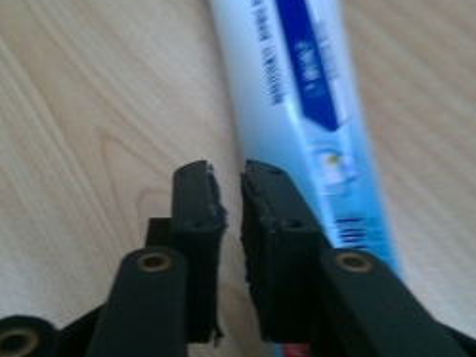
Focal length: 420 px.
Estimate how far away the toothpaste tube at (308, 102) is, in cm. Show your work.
Actual size ≈ 3.8 cm
Edge pixels: (236, 118), (354, 93)
Apparent size = √((354 - 236)² + (118 - 93)²) = 121 px
Distance from the camera = focal length · actual size / apparent size = 420 · 3.8 / 121 = 13.2 cm
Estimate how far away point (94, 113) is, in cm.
16.6
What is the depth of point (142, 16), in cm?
17.8
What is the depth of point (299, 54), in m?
0.131
